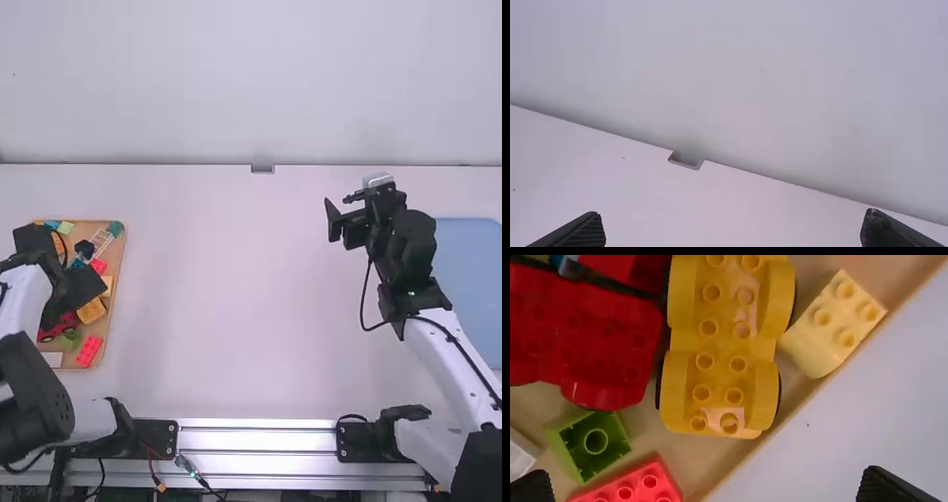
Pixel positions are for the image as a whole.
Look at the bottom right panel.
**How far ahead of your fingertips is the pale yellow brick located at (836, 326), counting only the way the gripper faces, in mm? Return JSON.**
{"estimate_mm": 77}

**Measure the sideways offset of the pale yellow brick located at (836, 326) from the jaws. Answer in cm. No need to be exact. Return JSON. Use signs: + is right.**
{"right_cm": 6}

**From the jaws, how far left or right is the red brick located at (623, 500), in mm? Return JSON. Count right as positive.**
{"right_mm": -48}

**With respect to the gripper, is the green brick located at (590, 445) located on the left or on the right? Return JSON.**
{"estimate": "left"}

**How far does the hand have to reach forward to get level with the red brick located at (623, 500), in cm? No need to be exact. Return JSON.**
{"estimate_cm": 6}

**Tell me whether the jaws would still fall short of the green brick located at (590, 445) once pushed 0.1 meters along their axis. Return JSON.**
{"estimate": false}

